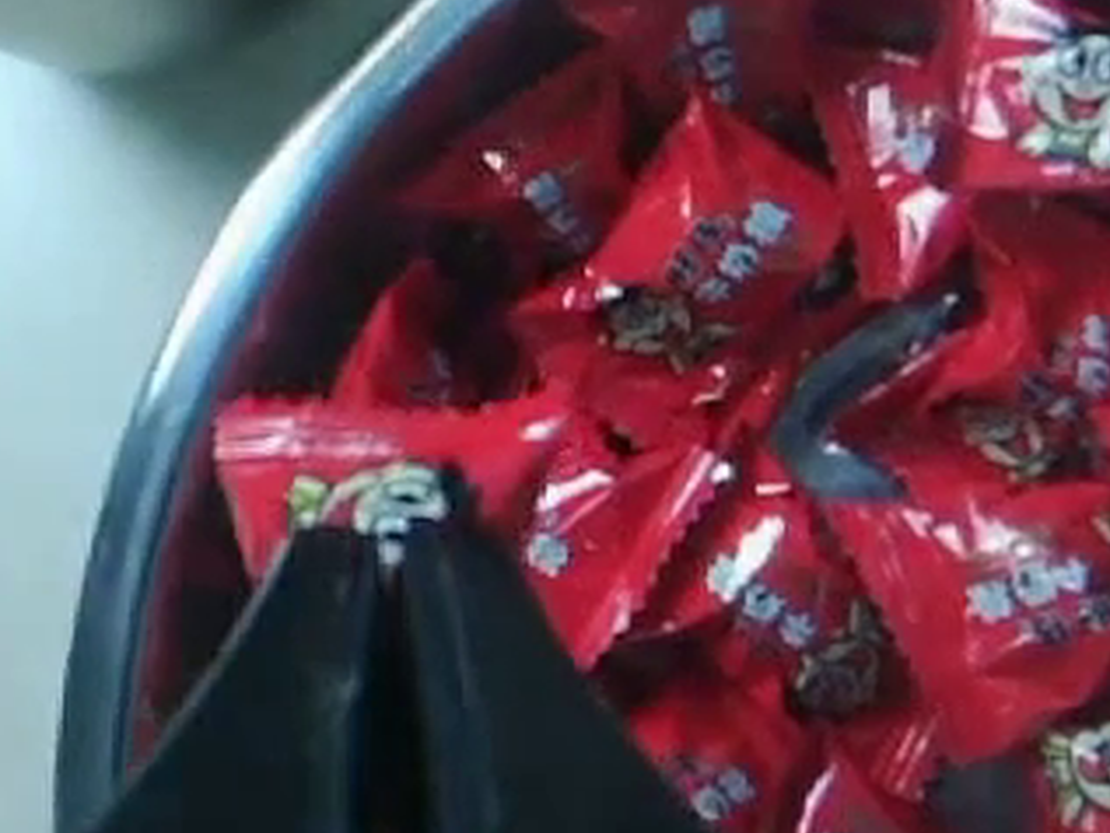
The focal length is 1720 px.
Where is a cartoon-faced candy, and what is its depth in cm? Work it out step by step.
Position in the image: (1087, 82)
Edge pixels: (1085, 33), (1085, 162)
Size in the image = 162 − 33 = 129 px
Physical size ≈ 1.4 cm
Depth = focal length × physical size ÷ size in the image = 1720 × 1.4 ÷ 129 = 18.7 cm
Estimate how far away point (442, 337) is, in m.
0.204
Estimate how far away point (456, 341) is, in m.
0.206
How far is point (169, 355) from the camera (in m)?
0.195
